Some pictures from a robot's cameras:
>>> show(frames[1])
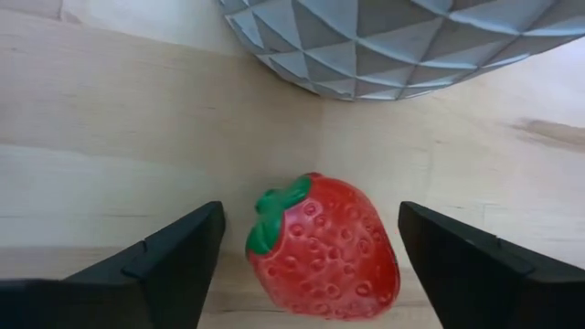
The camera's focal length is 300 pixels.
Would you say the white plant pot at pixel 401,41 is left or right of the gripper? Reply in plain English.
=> The lateral correction needed for the white plant pot at pixel 401,41 is to the right.
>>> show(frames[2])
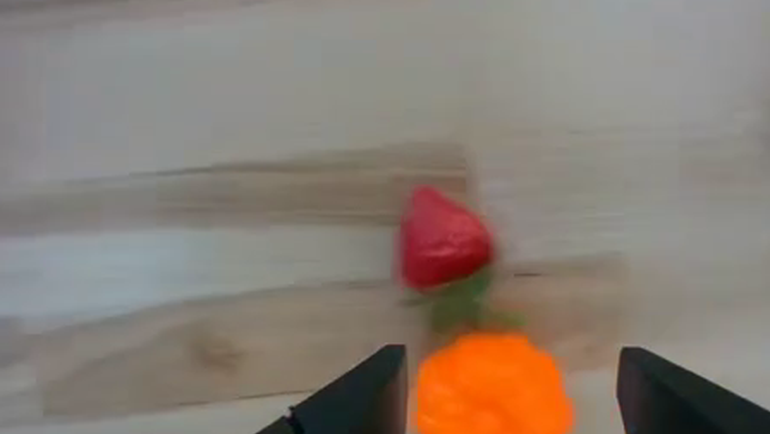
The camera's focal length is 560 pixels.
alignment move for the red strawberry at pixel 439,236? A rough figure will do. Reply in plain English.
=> The planar move that aligns the end effector with the red strawberry at pixel 439,236 is 2 cm left and 1 cm up.
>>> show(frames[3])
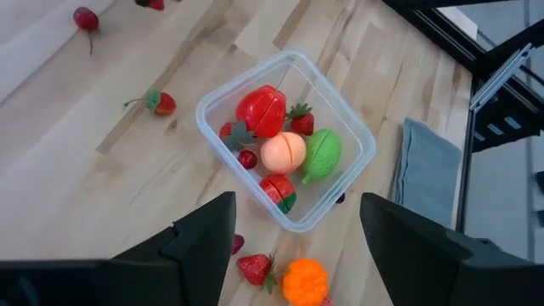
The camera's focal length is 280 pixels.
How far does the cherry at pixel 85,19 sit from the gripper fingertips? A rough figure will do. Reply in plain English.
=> The cherry at pixel 85,19 is located 34 cm from the end effector's fingertips.
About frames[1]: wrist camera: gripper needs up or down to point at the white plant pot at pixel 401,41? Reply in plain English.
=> In the gripper's camera frame, the direction toward the white plant pot at pixel 401,41 is up.
